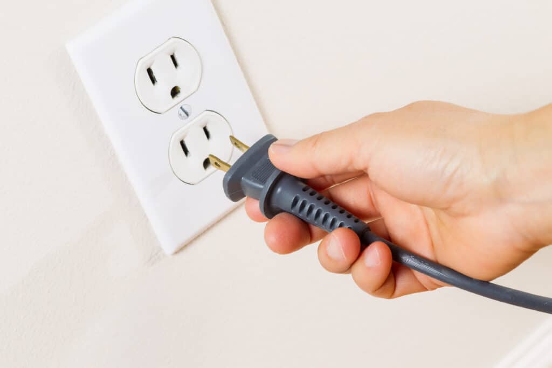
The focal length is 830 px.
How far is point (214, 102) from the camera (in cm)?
37.1
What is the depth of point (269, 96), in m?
0.391
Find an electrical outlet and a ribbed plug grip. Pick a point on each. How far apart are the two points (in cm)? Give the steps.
Electrical outlet: at (167, 75), depth ~ 35.4 cm
Ribbed plug grip: at (312, 206), depth ~ 36.0 cm
Difference in the image plane ~ 8.3 cm
Depth difference = 36.0 - 35.4 = 0.6 cm
Straight-line distance = sqrt(difference in the image plane**2 + depth difference**2) = sqrt(8.3**2 + 0.6**2) = 8.3 cm
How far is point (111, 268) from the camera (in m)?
0.356
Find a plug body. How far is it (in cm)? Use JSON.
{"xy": [283, 191], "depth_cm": 36.3}
